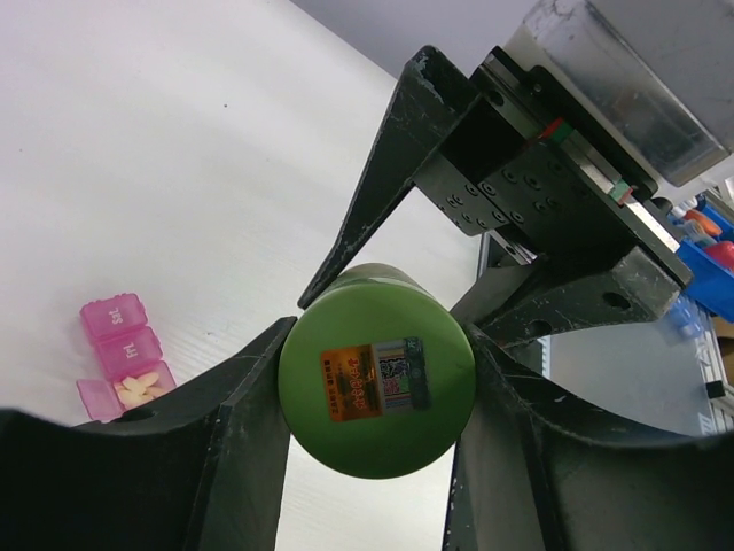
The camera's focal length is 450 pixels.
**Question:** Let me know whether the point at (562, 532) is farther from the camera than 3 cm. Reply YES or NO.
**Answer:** YES

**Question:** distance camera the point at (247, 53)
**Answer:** 54.5 cm

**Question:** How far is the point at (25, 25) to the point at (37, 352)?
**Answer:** 31.4 cm

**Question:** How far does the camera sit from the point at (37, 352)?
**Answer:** 30.9 cm

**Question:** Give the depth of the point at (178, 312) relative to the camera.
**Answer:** 37.1 cm

